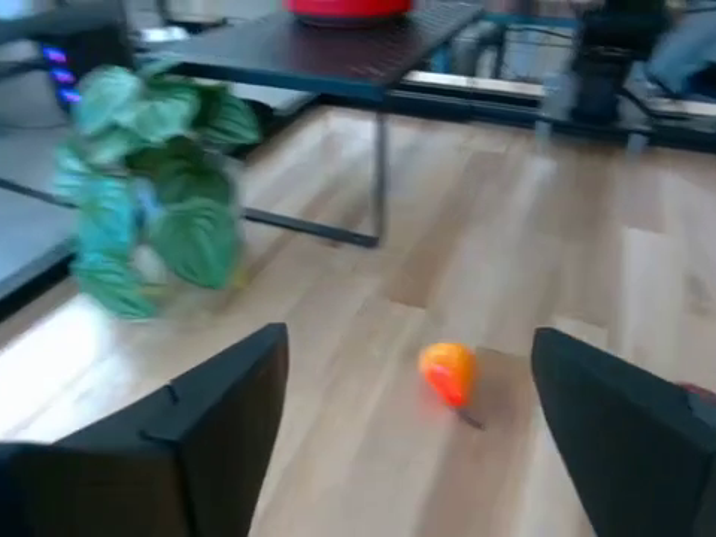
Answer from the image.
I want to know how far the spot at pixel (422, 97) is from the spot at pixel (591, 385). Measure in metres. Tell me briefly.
Somewhere around 0.640 metres.
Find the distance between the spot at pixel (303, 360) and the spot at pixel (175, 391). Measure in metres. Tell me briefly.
It comes to 0.245 metres.
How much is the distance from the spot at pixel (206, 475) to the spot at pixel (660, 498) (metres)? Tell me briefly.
About 0.064 metres.
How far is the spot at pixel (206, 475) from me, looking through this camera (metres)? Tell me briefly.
I'd say 0.067 metres.
